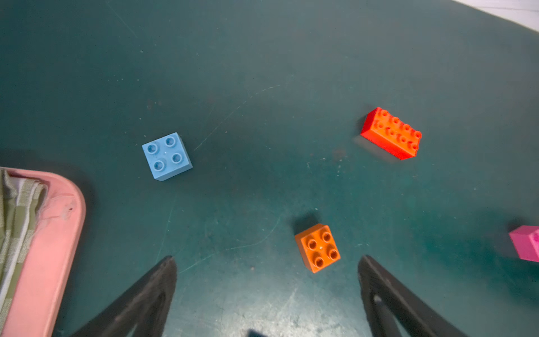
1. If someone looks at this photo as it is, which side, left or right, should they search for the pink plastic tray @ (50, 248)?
left
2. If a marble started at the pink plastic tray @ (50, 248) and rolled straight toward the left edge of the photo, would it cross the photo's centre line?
no
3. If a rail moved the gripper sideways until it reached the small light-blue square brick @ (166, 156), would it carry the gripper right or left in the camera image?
left
